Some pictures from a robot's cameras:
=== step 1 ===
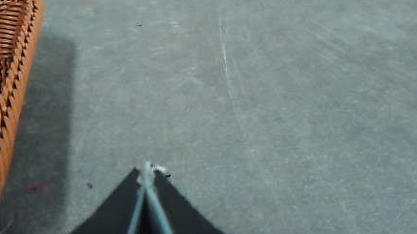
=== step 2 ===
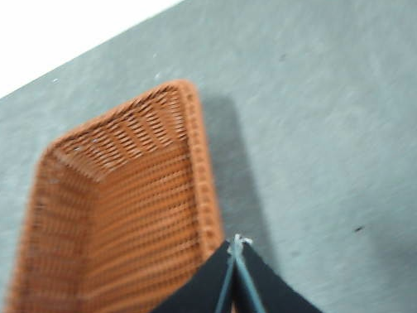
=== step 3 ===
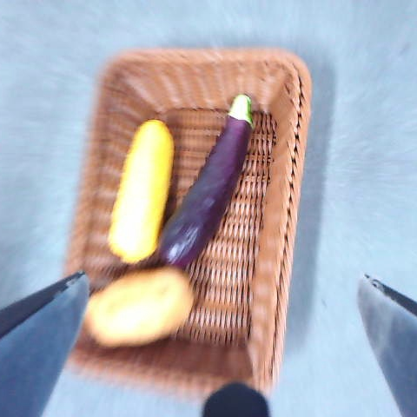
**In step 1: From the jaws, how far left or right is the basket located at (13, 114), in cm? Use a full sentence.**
I need to move sideways to line up with the basket located at (13, 114), and the move is 7.9 cm to the left.

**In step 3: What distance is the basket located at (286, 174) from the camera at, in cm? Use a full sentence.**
The basket located at (286, 174) is at a depth of 31.1 cm.

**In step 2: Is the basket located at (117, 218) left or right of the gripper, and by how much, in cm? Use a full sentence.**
The left/right gap between the gripper fingers and the basket located at (117, 218) measures 12.1 cm to the left.

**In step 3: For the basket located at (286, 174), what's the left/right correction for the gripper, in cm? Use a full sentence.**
The lateral offset of the basket located at (286, 174) from the gripper fingertips is 4.5 cm to the right.

